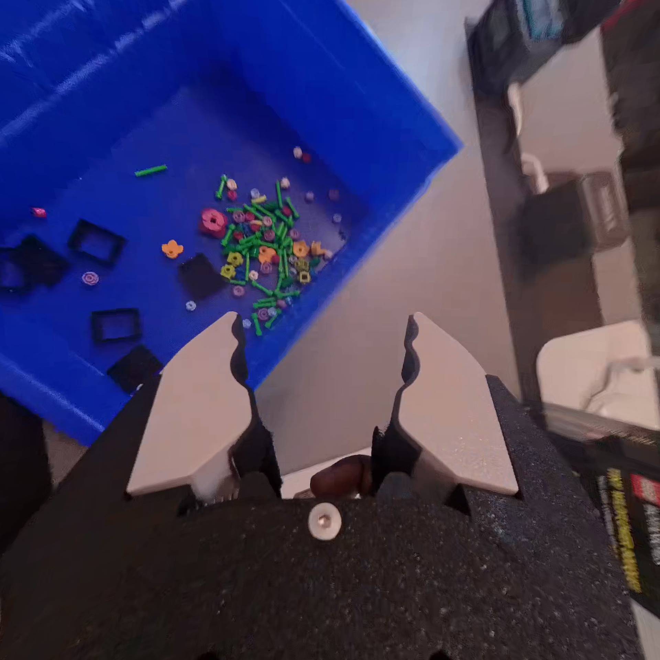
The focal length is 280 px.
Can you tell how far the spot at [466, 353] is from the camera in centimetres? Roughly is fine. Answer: approx. 10 cm
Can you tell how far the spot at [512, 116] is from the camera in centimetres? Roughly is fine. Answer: approx. 31 cm
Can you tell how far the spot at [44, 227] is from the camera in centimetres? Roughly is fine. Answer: approx. 21 cm
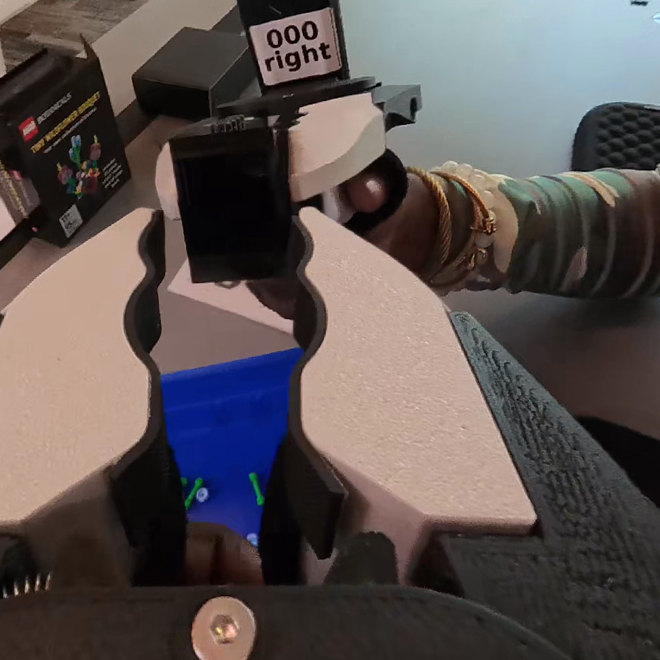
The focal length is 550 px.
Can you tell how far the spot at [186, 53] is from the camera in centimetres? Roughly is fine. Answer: approx. 58 cm
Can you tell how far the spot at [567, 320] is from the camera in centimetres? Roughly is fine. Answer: approx. 45 cm
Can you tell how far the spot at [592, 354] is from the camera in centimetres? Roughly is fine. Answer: approx. 43 cm
